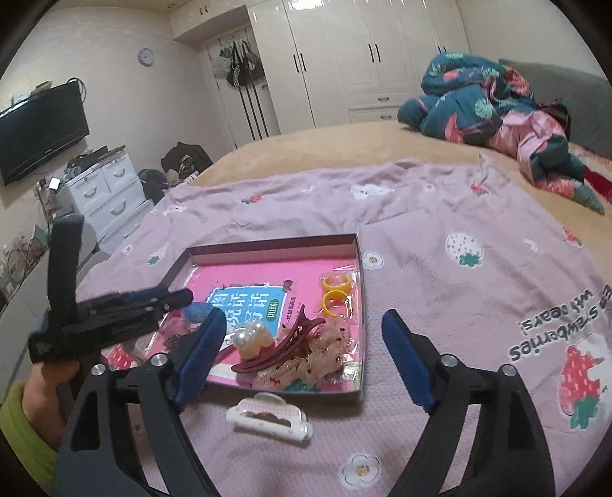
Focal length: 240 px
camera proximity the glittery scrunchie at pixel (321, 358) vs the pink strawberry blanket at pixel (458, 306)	glittery scrunchie
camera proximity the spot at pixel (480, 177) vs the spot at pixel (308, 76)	spot at pixel (480, 177)
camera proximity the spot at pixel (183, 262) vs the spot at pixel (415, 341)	spot at pixel (415, 341)
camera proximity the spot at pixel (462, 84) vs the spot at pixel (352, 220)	spot at pixel (352, 220)
